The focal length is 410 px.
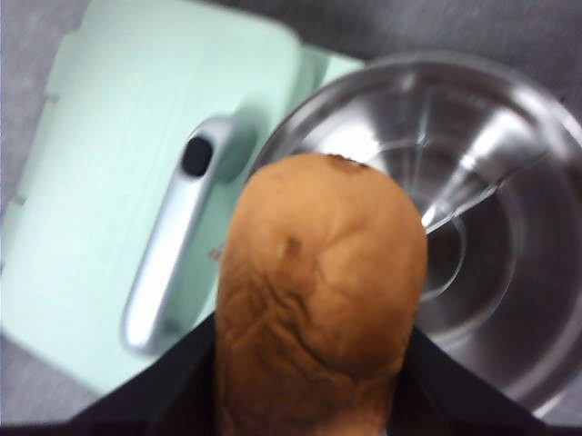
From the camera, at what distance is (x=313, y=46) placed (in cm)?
32.3

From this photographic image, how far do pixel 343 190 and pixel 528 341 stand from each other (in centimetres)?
14.8

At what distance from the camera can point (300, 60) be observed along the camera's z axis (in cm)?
23.1

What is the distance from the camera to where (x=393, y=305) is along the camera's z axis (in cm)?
7.9

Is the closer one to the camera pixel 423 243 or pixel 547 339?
pixel 423 243

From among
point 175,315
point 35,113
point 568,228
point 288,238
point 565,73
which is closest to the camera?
point 288,238

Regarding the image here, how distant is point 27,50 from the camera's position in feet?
1.289

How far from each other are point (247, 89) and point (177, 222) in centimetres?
8.7

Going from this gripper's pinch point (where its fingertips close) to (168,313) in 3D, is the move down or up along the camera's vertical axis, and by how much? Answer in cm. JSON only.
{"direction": "down", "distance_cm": 2.5}

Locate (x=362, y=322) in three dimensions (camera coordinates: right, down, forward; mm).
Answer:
(12, 20, 77)

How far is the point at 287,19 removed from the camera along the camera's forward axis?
1.079 ft

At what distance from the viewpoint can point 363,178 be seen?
87mm

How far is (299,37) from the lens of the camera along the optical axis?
32.6 cm

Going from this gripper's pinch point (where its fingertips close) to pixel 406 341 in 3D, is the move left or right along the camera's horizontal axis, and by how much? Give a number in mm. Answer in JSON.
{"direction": "right", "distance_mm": 22}

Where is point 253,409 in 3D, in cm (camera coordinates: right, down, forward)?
(-0.9, 3.8, 8.2)

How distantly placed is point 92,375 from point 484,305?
245 mm

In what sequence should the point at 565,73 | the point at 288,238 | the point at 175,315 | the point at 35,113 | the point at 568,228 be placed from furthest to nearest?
the point at 35,113 → the point at 565,73 → the point at 175,315 → the point at 568,228 → the point at 288,238

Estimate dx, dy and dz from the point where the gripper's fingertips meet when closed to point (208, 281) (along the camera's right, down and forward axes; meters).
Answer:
(-0.055, 0.009, 0.122)

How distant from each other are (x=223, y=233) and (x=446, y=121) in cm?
13.5

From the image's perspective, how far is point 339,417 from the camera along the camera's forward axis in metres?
0.080

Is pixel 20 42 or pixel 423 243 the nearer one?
pixel 423 243

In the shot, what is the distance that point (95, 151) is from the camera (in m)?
0.266

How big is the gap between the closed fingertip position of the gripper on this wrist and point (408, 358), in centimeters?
4.3

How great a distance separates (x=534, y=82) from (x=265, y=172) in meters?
0.269

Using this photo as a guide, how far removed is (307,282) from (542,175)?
0.472 feet

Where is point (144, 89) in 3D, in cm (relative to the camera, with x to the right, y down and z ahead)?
(-9.5, -7.9, 25.5)
